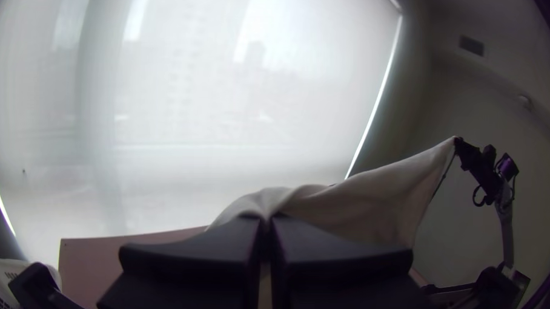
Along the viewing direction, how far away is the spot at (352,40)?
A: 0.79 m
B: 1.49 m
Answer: A
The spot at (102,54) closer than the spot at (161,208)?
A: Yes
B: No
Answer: A
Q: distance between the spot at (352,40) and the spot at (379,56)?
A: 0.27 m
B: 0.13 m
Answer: A
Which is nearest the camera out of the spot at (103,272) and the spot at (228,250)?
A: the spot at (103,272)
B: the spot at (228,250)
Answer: B
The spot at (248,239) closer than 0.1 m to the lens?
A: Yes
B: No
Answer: A
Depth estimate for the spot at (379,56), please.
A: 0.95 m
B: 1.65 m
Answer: A
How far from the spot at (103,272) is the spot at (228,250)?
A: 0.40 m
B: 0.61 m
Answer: B
